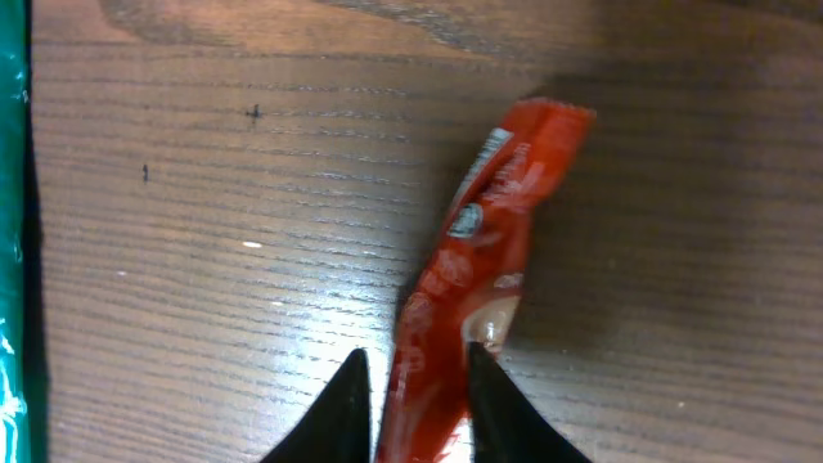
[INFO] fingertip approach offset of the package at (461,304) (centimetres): 0.5
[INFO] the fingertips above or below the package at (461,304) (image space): below
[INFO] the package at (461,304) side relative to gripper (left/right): right
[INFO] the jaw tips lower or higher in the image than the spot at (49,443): higher
